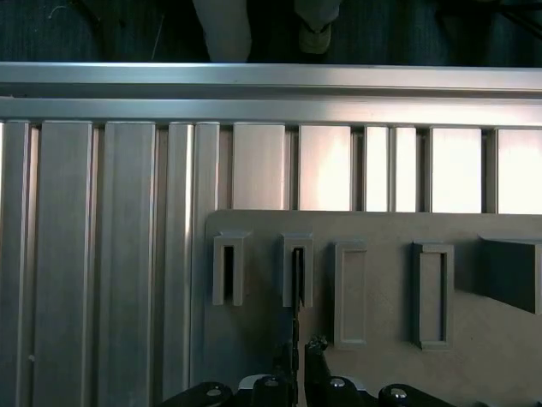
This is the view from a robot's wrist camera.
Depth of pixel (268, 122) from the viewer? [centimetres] Approx. 20.5 cm.
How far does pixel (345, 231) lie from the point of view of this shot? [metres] Approx. 0.197 m.
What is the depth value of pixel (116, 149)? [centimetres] Approx. 20.6 cm.
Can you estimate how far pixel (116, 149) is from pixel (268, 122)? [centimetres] Approx. 9.4 cm.
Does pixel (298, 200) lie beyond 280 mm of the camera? No.
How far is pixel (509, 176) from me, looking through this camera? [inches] Approx. 8.0 in.
